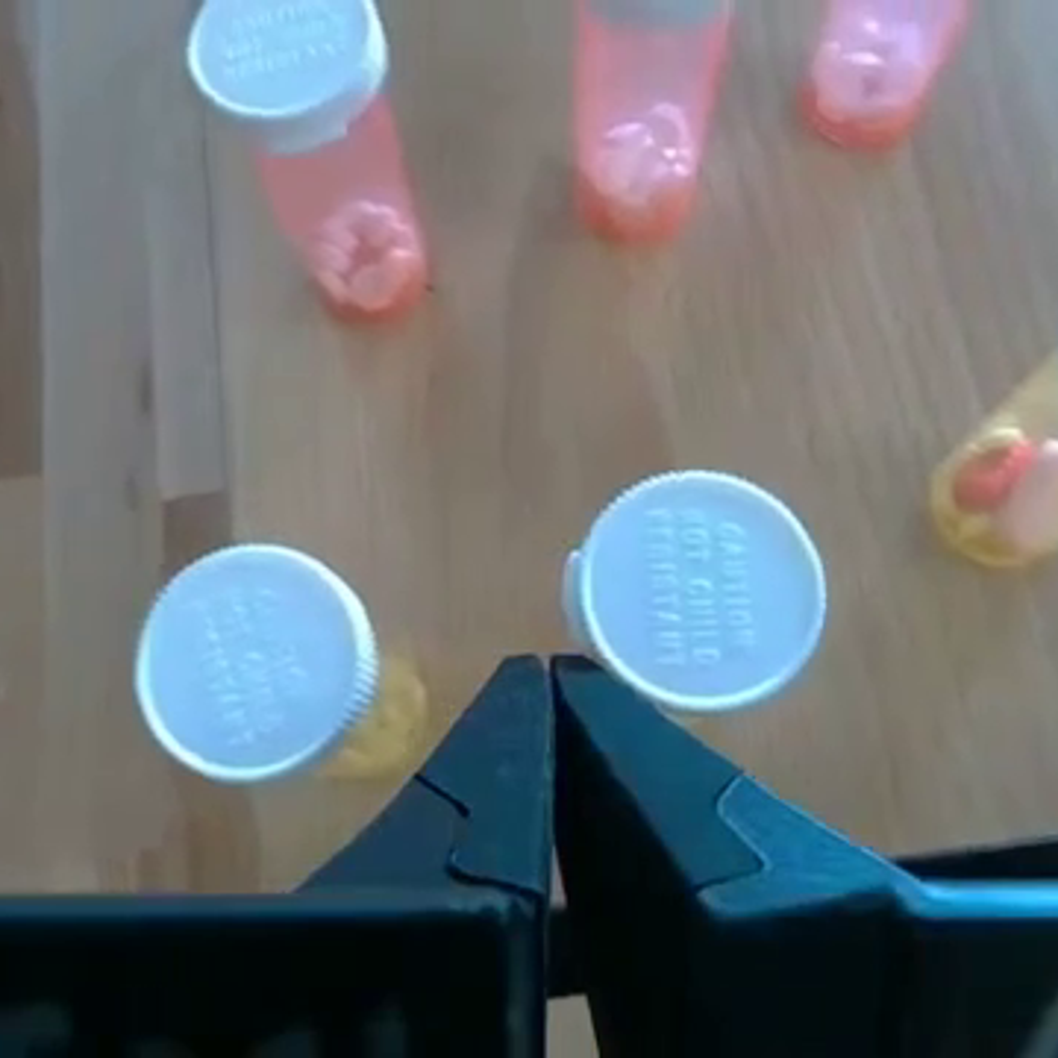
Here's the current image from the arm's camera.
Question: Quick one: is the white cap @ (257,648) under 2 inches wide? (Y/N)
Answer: Y

